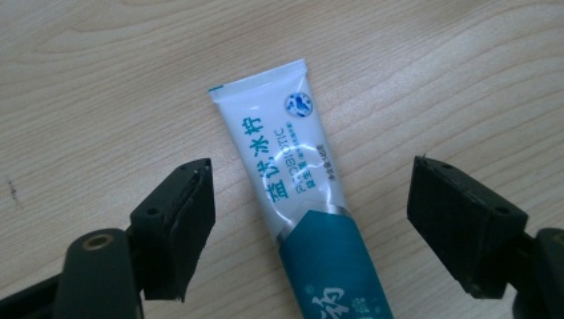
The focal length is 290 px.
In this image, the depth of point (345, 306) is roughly 0.110 m.
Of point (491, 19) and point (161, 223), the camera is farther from point (491, 19).
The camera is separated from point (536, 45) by 0.132 m.
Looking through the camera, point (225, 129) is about 0.142 m away.
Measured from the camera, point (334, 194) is 0.120 m away.
